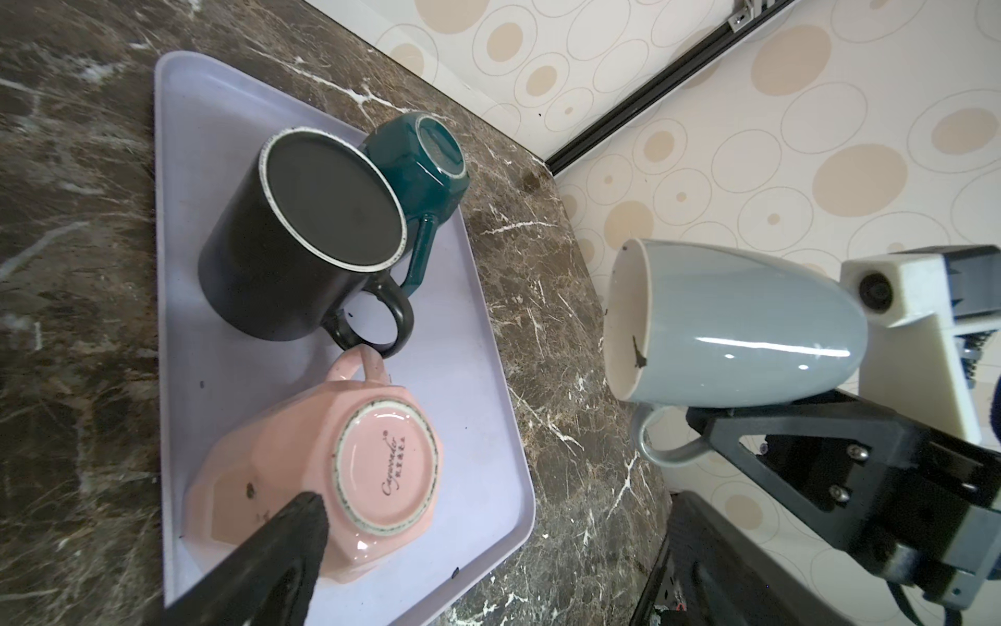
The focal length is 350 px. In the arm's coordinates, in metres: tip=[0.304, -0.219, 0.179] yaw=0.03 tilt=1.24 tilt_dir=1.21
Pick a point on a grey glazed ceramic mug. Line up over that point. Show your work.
Grey glazed ceramic mug: pixel (731, 329)
Where the gripper would land: (377, 531)
Error right in the picture ≈ 0.082 m
Error up in the picture ≈ 0.068 m
Picture right, in the arm's axes = (cos(yaw), sin(yaw)) = (cos(0.03), sin(0.03)) = (1.000, 0.030)
Picture up, in the arm's axes = (-sin(yaw), cos(yaw)) = (-0.030, 1.000)
Move = error right × picture right + error up × picture up = 0.082 × (1.000, 0.030) + 0.068 × (-0.030, 1.000) = (0.080, 0.070) m
New position = tip + move = (0.304, -0.219) + (0.080, 0.070) = (0.384, -0.149) m
Length of the move = √(0.080² + 0.070²) = 0.106 m
Lined up to begin with (within 0.02 m)? 0.106 ≥ 0.02, so no
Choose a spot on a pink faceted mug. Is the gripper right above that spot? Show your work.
Pink faceted mug: pixel (345, 442)
Where the gripper would land: (377, 531)
Error right in the picture ≈ -0.018 m
Error up in the picture ≈ 0.026 m
Picture right, in the arm's axes = (cos(yaw), sin(yaw)) = (cos(0.03), sin(0.03)) = (1.000, 0.030)
Picture up, in the arm's axes = (-sin(yaw), cos(yaw)) = (-0.030, 1.000)
Move = error right × picture right + error up × picture up = -0.018 × (1.000, 0.030) + 0.026 × (-0.030, 1.000) = (-0.019, 0.025) m
New position = tip + move = (0.304, -0.219) + (-0.019, 0.025) = (0.285, -0.194) m
Length of the move = √((-0.019)² + 0.025²) = 0.031 m
Lined up (within 0.02 m)? 0.031 ≥ 0.02, so no
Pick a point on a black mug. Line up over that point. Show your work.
Black mug: pixel (307, 240)
Where the gripper would land: (377, 531)
Error right in the picture ≈ -0.050 m
Error up in the picture ≈ 0.108 m
Picture right, in the arm's axes = (cos(yaw), sin(yaw)) = (cos(0.03), sin(0.03)) = (1.000, 0.030)
Picture up, in the arm's axes = (-sin(yaw), cos(yaw)) = (-0.030, 1.000)
Move = error right × picture right + error up × picture up = -0.050 × (1.000, 0.030) + 0.108 × (-0.030, 1.000) = (-0.053, 0.106) m
New position = tip + move = (0.304, -0.219) + (-0.053, 0.106) = (0.251, -0.113) m
Length of the move = √((-0.053)² + 0.106²) = 0.119 m
Lined up to begin with (within 0.02 m)? 0.119 ≥ 0.02, so no
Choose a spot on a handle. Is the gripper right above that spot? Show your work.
Handle: pixel (675, 457)
Where the gripper would land: (377, 531)
Error right in the picture ≈ 0.135 m
Error up in the picture ≈ 0.036 m
Picture right, in the arm's axes = (cos(yaw), sin(yaw)) = (cos(0.03), sin(0.03)) = (1.000, 0.030)
Picture up, in the arm's axes = (-sin(yaw), cos(yaw)) = (-0.030, 1.000)
Move = error right × picture right + error up × picture up = 0.135 × (1.000, 0.030) + 0.036 × (-0.030, 1.000) = (0.134, 0.040) m
New position = tip + move = (0.304, -0.219) + (0.134, 0.040) = (0.438, -0.179) m
Length of the move = √(0.134² + 0.040²) = 0.140 m
Lined up (within 0.02 m)? 0.140 ≥ 0.02, so no
